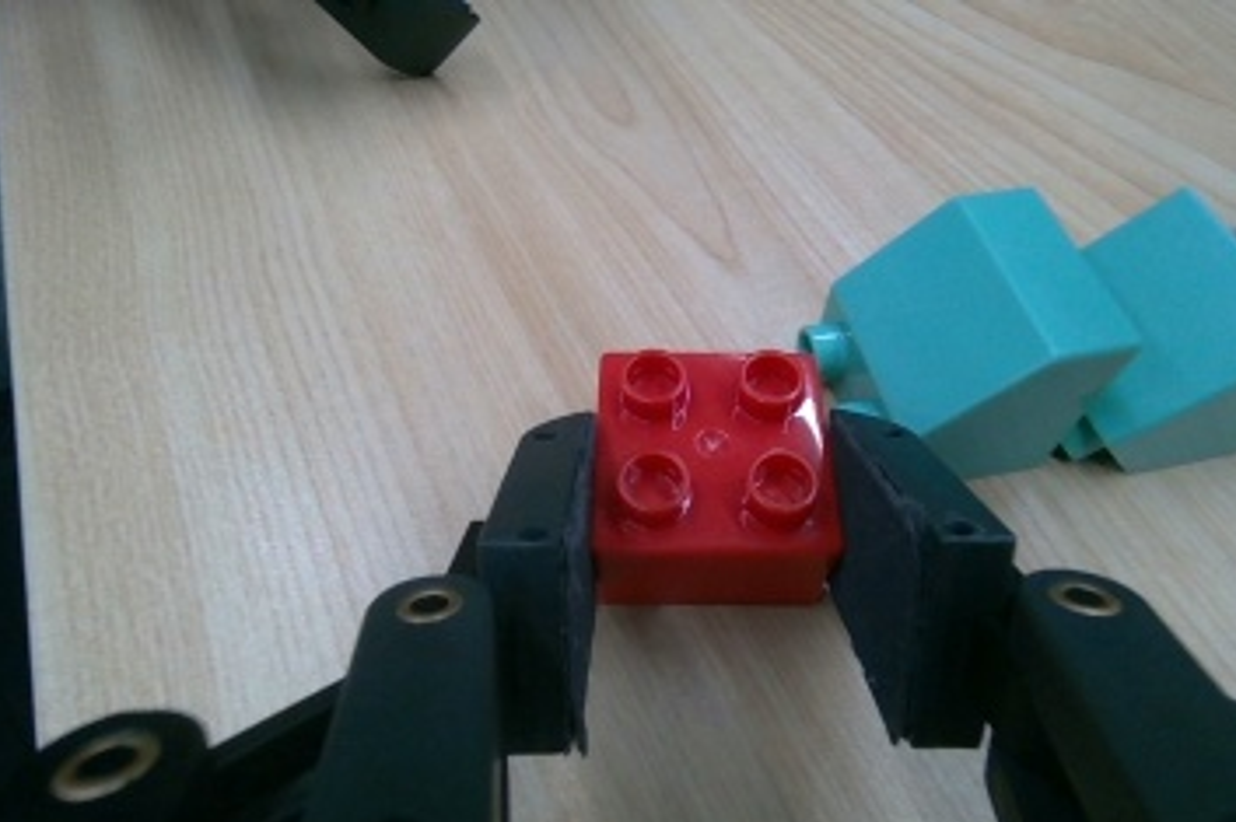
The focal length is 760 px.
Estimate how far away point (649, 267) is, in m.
0.146
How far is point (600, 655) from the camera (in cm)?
10.5
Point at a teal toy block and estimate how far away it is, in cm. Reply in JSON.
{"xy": [975, 334], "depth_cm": 10.4}
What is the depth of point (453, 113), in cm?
17.2
